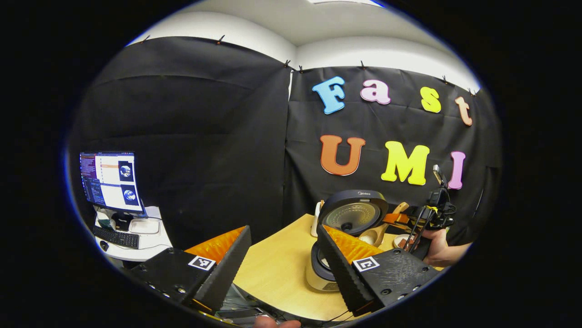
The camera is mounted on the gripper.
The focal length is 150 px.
> If you measured from the camera, would the worktop at (277, 269) or the spot at pixel (340, 244) be closer?
In this photo, of the worktop at (277, 269) and the spot at pixel (340, 244), the one closer to the camera is the spot at pixel (340, 244).
> depth of the spot at pixel (224, 142)
I need it in cm.
The camera is separated from the spot at pixel (224, 142) by 81.8 centimetres.
> What distance is the spot at pixel (366, 105) from the camera at (cm)?
In camera coordinates, the spot at pixel (366, 105) has a depth of 88.8 centimetres.
